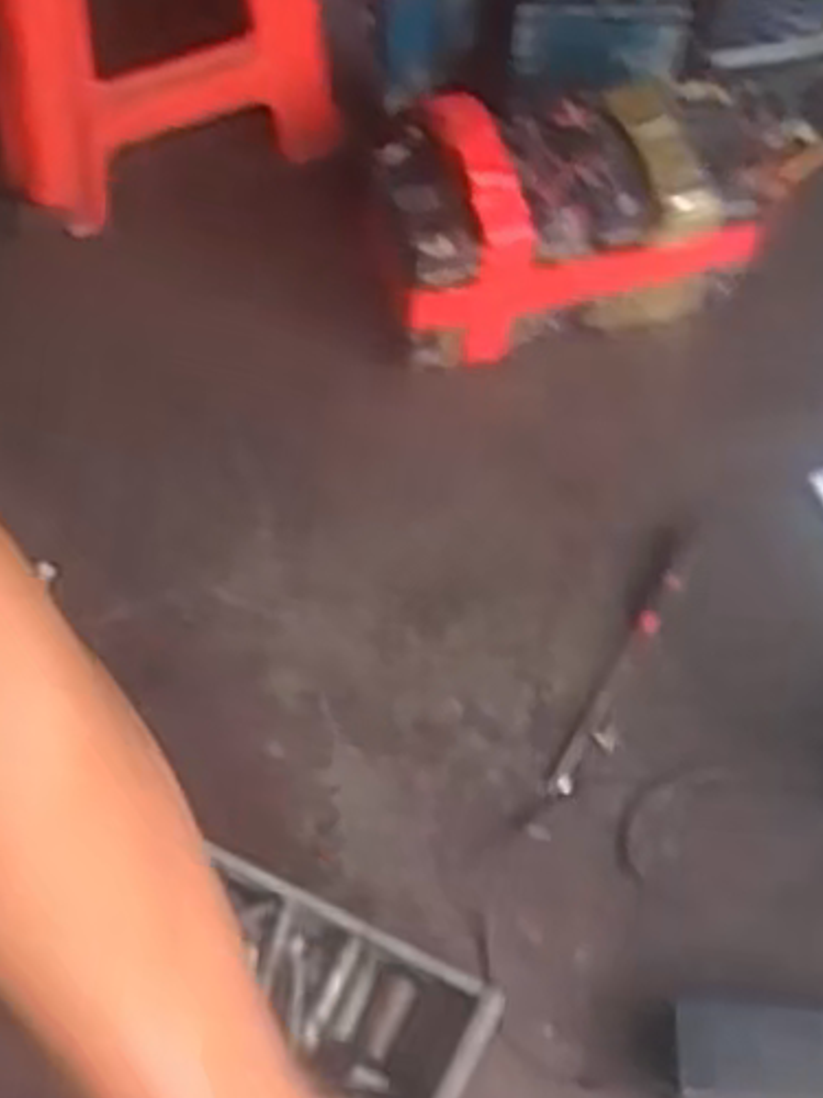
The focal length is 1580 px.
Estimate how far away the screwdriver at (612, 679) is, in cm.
148.1
